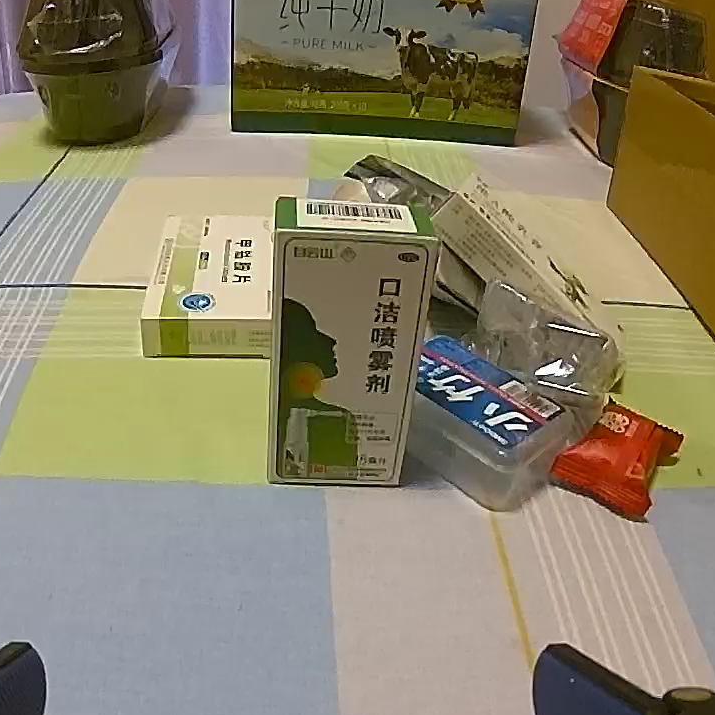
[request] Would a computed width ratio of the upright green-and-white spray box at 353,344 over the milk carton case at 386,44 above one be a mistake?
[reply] yes
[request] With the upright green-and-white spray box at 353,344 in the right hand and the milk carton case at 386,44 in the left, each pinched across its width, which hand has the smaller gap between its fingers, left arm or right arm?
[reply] right arm
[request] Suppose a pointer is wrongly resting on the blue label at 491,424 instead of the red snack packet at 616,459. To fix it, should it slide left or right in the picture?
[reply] right
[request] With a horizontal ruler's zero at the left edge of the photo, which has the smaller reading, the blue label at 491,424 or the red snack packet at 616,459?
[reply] the blue label
